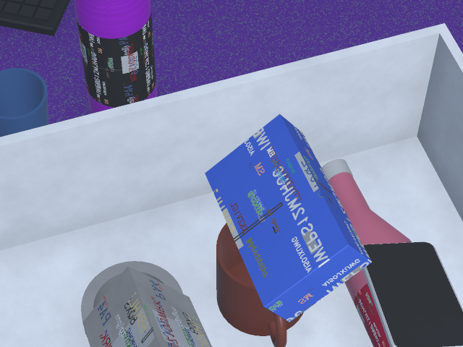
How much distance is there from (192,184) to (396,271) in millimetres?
251

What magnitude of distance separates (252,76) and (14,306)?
32.6 centimetres

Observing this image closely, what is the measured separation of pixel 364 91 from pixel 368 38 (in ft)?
0.661

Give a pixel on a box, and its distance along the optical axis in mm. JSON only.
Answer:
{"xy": [286, 219], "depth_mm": 1048}

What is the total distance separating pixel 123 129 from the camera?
3.693 ft

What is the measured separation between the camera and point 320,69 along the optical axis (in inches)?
45.33

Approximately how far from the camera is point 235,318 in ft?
3.776

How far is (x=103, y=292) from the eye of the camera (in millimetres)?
1178

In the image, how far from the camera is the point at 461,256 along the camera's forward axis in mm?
1216

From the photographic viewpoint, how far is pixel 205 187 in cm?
124.9

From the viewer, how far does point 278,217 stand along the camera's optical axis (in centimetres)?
105.3

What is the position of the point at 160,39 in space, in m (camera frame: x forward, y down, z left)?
(1.388, -0.156, 0.082)

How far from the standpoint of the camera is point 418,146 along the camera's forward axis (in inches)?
51.05

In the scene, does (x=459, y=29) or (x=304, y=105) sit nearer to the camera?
(x=304, y=105)

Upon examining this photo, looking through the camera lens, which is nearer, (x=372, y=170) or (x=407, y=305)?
(x=407, y=305)

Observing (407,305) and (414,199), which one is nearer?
(407,305)

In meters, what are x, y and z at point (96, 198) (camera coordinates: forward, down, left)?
(1.200, 0.025, 0.135)

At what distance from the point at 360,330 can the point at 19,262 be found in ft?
1.143
